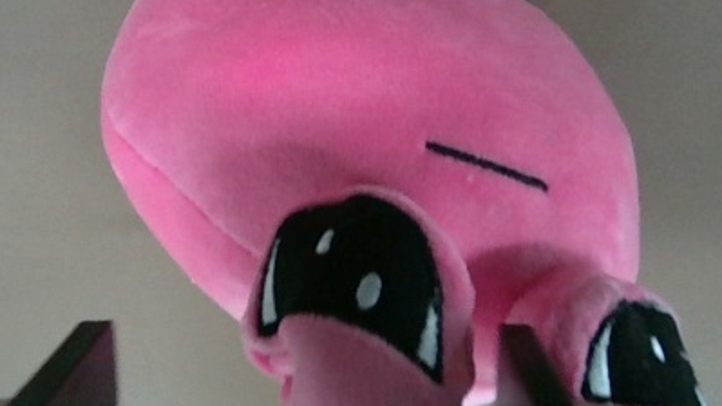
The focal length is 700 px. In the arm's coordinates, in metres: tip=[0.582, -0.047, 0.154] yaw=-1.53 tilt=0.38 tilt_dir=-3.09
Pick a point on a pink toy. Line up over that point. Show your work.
Pink toy: at (370, 149)
Where the gripper would land: (322, 79)
Offset right in the picture ~ 0.017 m
Offset up in the picture ~ 0.042 m, after correcting for the viewing angle (in raw pixels, the point is below the landing spot)
Picture right, in the arm's axes = (cos(yaw), sin(yaw)) = (cos(-1.53), sin(-1.53)) = (0.041, -0.999)
Picture up, in the arm's axes = (-sin(yaw), cos(yaw)) = (0.999, 0.041)
Move = offset right * picture right + offset up * picture up = 0.017 * (0.041, -0.999) + 0.042 * (0.999, 0.041) = (0.043, -0.015) m
Target = tip + move = (0.582, -0.047) + (0.043, -0.015) = (0.625, -0.062) m
Length of the move = sqrt(0.043**2 + (-0.015)**2) = 0.046 m
Lined up to begin with (within 0.02 m)? 0.046 >= 0.02, so no
